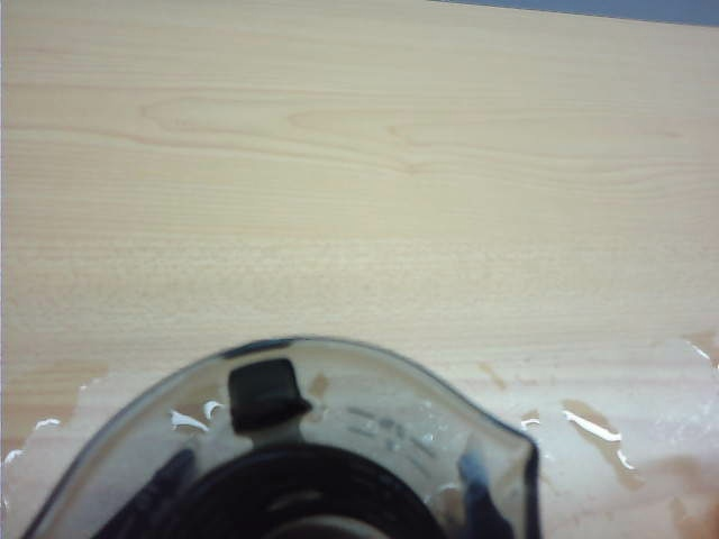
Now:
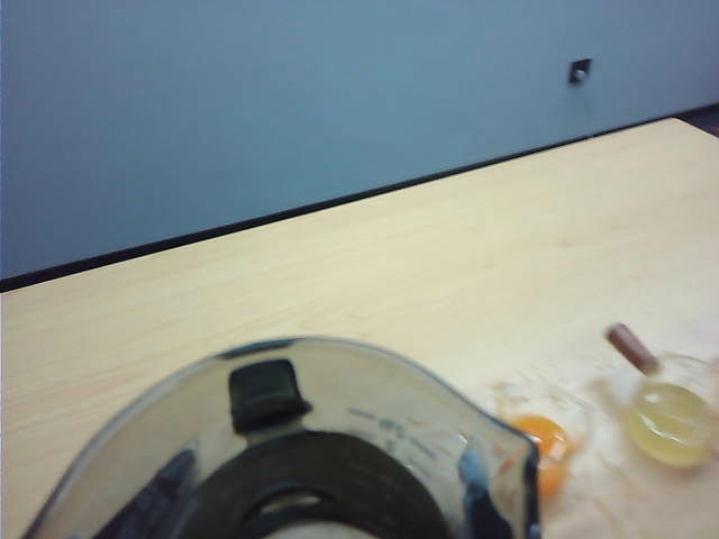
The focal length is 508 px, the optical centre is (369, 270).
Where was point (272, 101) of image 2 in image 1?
out of view
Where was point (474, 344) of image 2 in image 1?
[642, 243]
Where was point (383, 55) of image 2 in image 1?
out of view
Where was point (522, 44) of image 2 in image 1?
out of view
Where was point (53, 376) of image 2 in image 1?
out of view
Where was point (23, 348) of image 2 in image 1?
out of view
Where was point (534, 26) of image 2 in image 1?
out of view
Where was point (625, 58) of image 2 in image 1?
out of view
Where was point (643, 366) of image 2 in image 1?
out of view
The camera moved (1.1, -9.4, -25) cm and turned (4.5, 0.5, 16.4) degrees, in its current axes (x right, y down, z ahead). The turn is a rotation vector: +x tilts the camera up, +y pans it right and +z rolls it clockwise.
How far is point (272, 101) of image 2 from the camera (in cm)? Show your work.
Match in image 1: out of view, so can't triangulate
Depth ≈ 126.8 cm
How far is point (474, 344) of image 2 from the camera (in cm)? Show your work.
Match in image 1: (642, 243)
Lens distortion: small
Without the rotation = (642, 243) rotated by (-4.5, -0.5, -16.4) degrees = (622, 208)
Parallax in x = 622 − 474 = 148 px
Pixels from centre = 622 − 369 = 253 px
Depth = (focal length × move right − pixels from centre × move ahead) ÷ parallax = (508 × 1.1 − 253 × (-25)) ÷ 148 = (558.8 − (-6325)) ÷ 148 = 6883.8 ÷ 148 = 46.5 cm
